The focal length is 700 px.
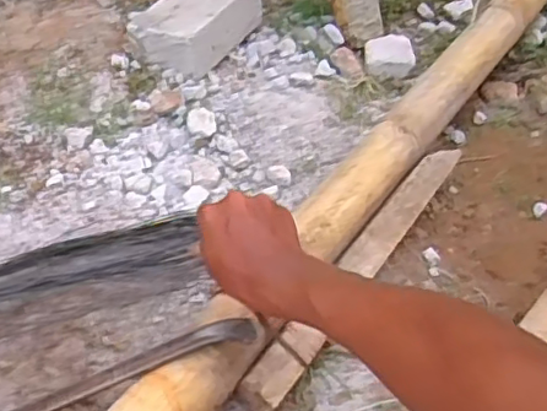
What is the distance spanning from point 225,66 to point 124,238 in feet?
1.223

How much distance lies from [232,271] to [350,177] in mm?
272

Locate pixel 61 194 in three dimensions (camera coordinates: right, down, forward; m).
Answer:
(-0.257, -0.014, 0.843)

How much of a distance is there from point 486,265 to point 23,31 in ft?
2.553

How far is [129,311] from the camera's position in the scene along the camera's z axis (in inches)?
28.76

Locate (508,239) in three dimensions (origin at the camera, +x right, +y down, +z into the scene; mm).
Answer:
(285, 40, 857)

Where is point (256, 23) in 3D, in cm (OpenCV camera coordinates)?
(-2.7, -29.6, 110.7)

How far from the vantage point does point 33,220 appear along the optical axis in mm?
803

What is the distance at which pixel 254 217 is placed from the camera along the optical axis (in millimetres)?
536

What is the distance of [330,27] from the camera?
3.577 ft

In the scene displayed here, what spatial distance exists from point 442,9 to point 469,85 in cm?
30.8

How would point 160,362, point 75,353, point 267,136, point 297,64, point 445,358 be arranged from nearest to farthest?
point 445,358
point 160,362
point 75,353
point 267,136
point 297,64

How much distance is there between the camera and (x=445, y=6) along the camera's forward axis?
1184 millimetres

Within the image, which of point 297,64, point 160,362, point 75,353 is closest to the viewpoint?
point 160,362

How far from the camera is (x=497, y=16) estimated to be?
0.986m

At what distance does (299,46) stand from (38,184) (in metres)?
0.465

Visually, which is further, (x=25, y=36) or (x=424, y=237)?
(x=25, y=36)

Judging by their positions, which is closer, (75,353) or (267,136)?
(75,353)

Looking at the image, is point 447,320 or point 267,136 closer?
point 447,320

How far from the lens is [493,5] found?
101.8 cm

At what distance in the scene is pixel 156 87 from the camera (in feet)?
3.200

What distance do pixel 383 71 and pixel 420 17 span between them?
21.5 centimetres

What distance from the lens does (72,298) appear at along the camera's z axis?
0.712 meters
